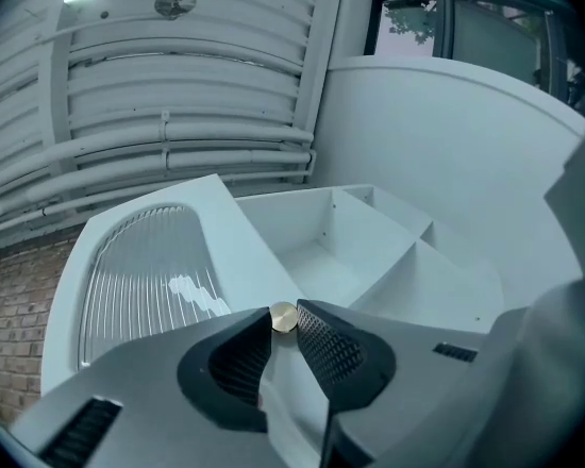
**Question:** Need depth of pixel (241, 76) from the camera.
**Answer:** 84.0 centimeters, roughly.

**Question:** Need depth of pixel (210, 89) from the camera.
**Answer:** 79.5 centimeters, roughly.

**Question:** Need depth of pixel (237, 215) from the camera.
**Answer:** 18.5 centimeters, roughly.

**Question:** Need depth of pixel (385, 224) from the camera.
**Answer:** 44.9 centimeters, roughly.

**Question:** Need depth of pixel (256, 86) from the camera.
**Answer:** 94.7 centimeters, roughly.

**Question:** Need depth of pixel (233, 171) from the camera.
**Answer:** 93.9 centimeters, roughly.

